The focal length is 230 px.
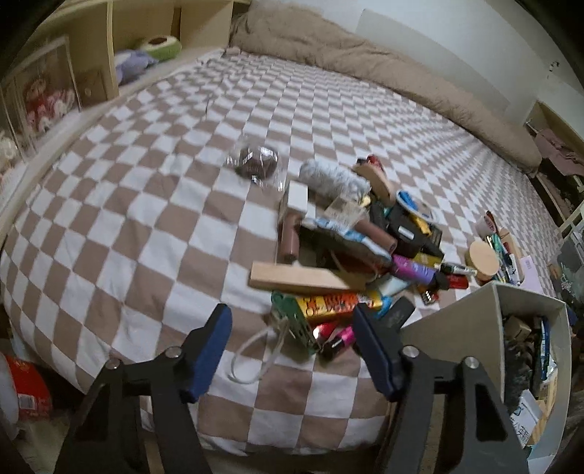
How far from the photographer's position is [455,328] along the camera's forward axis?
115 millimetres

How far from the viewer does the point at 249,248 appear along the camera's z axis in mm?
200

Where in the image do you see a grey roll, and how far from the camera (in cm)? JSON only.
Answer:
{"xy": [334, 179], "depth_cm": 23.9}

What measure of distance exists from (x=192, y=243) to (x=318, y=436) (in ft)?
0.640

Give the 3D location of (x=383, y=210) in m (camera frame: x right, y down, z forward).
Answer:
(0.116, -0.048, 0.259)

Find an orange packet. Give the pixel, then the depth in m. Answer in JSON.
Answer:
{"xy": [328, 303], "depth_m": 0.170}

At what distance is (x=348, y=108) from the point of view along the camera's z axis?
497 mm

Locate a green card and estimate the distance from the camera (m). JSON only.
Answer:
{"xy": [292, 322], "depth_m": 0.144}

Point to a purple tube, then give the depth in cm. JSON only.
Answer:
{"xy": [414, 269], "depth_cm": 21.2}

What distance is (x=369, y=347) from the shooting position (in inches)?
3.33

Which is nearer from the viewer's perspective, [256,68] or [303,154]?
[303,154]

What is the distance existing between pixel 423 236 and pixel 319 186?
0.487 ft

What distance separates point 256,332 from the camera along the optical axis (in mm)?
159

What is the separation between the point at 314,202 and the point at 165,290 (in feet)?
0.619

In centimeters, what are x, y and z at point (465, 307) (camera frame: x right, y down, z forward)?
(11.7, 3.8, 11.1)

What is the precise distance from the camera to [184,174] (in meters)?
0.228

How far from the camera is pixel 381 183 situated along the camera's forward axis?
279mm

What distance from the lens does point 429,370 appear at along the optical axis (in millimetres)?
58

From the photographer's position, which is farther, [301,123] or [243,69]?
[243,69]

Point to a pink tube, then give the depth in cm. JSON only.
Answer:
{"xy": [344, 334], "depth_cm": 15.7}

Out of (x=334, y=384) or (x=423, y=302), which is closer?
(x=334, y=384)

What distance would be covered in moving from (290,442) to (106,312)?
0.178 metres

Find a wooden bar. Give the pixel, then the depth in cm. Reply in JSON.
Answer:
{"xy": [303, 279], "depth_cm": 17.9}
